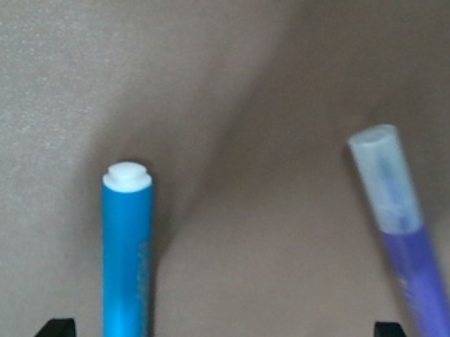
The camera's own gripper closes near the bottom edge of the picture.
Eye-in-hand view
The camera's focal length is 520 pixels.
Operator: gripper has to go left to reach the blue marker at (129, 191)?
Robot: yep
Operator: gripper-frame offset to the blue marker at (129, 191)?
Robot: left by 3.2 cm, up by 4.5 cm and forward by 0.8 cm
